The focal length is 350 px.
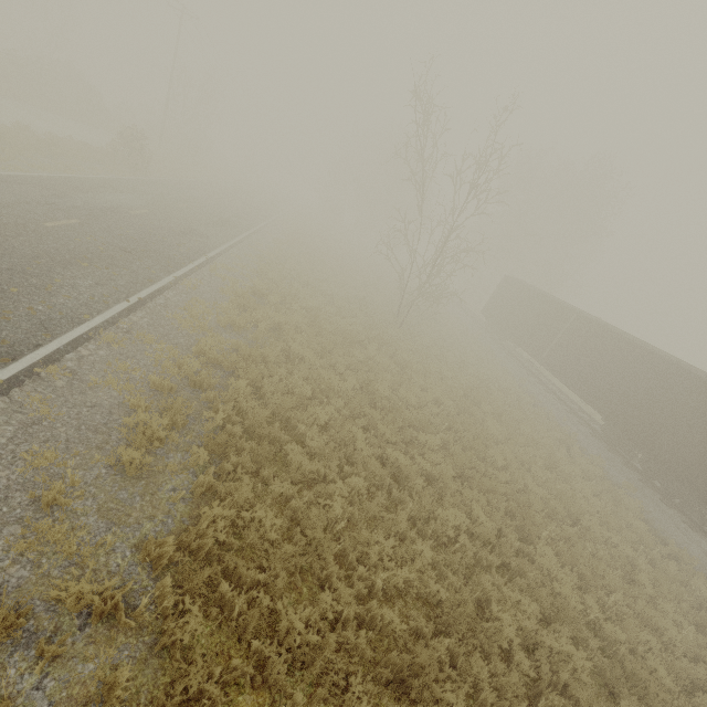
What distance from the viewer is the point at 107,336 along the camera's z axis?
25.7ft

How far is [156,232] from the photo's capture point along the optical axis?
577 inches

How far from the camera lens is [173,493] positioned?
562 cm

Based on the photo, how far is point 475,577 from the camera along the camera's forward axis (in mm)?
6848

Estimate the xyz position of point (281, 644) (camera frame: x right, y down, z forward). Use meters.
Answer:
(-0.95, 3.81, 4.62)

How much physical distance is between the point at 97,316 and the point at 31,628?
6.49m

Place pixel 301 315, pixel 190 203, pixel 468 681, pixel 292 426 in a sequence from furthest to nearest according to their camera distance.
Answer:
pixel 190 203, pixel 301 315, pixel 292 426, pixel 468 681

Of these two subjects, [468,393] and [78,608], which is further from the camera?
[468,393]

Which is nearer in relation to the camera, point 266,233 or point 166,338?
point 166,338

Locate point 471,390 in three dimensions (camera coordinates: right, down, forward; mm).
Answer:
(5169, 1626, 15531)

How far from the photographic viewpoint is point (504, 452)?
1131cm

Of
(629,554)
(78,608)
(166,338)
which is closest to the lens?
(78,608)

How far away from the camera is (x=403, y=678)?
15.7 feet

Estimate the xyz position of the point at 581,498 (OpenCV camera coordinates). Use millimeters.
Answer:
(7769, 4947, 12039)

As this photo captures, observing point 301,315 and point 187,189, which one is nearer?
point 301,315

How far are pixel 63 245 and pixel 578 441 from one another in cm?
2138

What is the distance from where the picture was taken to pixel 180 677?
153 inches

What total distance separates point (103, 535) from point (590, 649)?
28.8ft

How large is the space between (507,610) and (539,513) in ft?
15.2

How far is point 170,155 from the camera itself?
34.8 meters

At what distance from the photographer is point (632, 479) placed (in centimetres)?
1496
